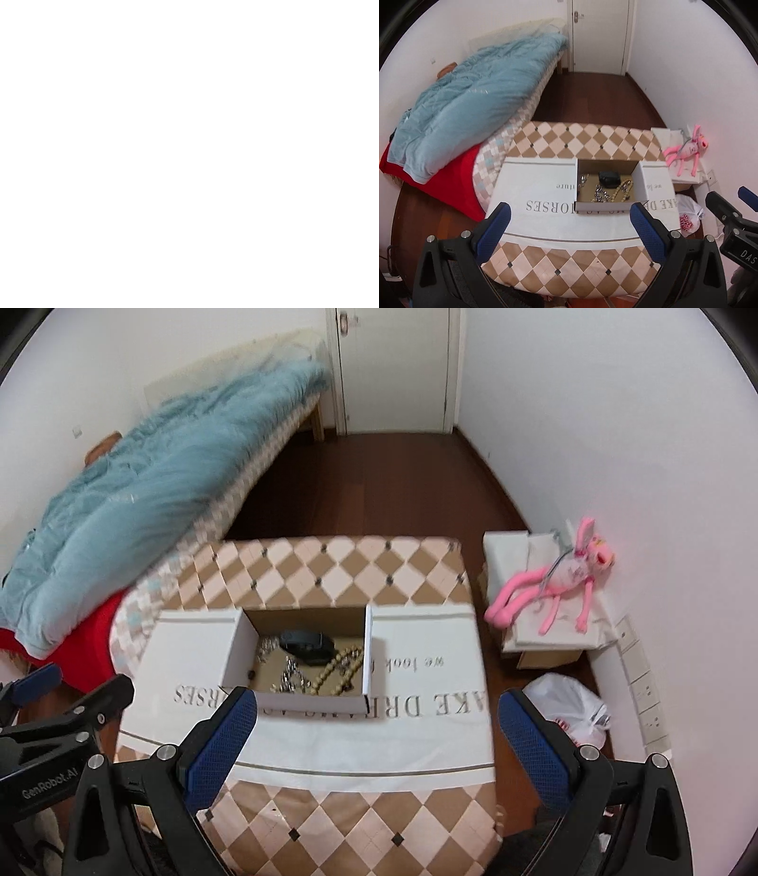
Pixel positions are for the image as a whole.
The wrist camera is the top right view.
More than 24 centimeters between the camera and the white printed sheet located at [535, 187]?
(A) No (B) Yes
B
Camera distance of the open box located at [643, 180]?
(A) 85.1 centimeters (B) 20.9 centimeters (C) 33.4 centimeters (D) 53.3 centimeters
C
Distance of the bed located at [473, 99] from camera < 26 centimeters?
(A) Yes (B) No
B
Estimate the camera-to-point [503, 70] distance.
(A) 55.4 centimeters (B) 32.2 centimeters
A
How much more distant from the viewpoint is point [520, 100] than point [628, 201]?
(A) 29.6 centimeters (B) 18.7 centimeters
B
